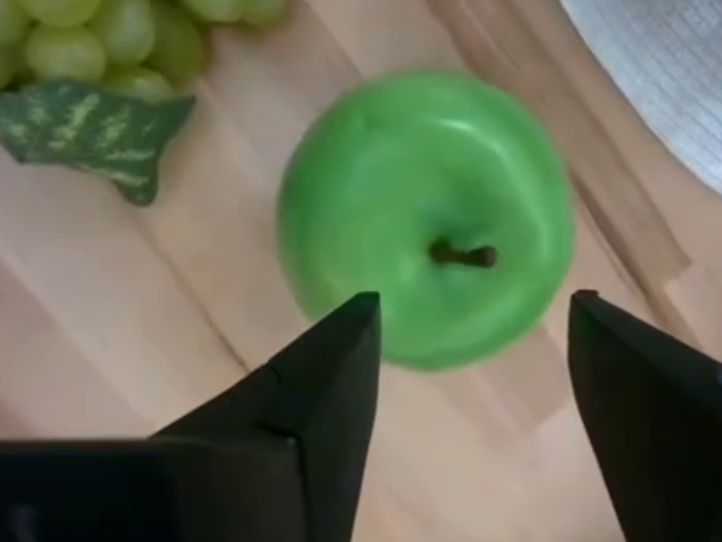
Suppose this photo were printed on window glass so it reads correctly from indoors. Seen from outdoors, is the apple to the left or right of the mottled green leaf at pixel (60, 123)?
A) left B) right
A
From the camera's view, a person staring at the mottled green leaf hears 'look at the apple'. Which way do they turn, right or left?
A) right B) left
A
